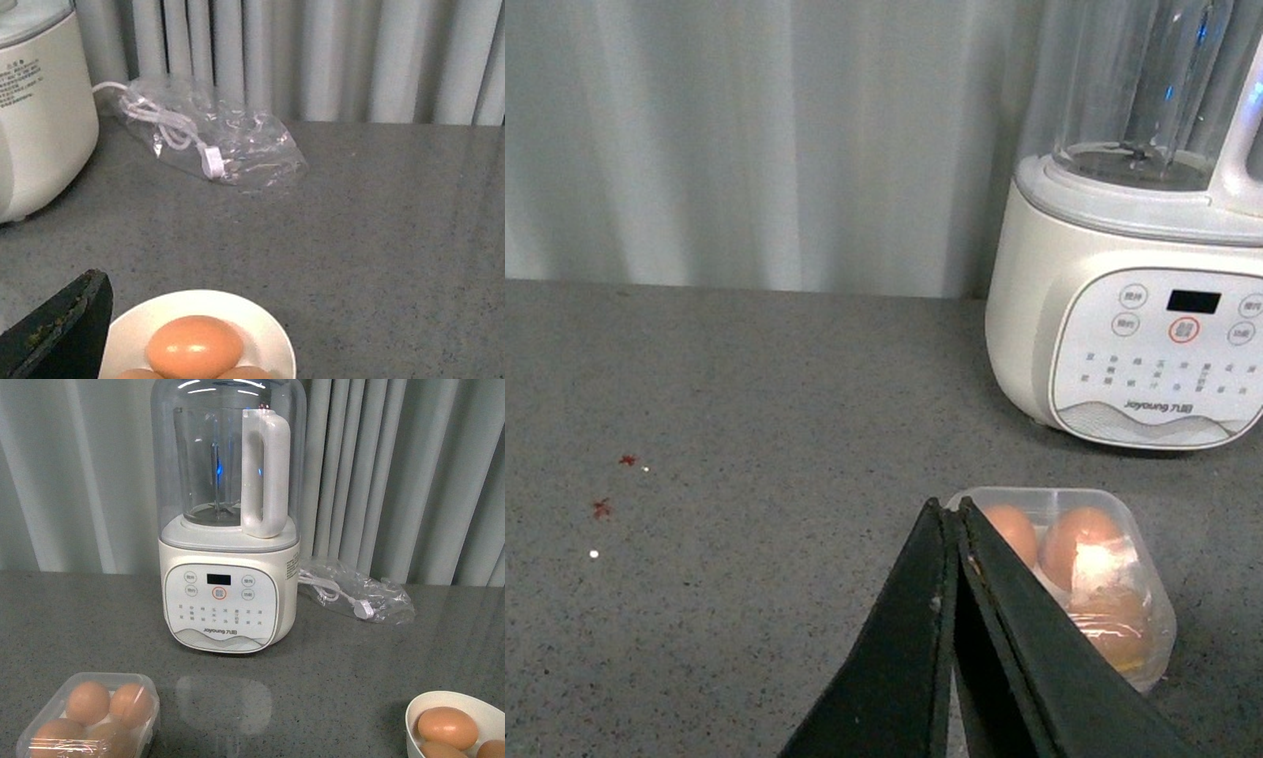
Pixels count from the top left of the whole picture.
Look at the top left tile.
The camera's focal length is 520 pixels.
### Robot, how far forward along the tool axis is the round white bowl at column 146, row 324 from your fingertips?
15.4 centimeters.

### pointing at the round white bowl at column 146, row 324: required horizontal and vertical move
8.6 centimeters left, 17.4 centimeters down.

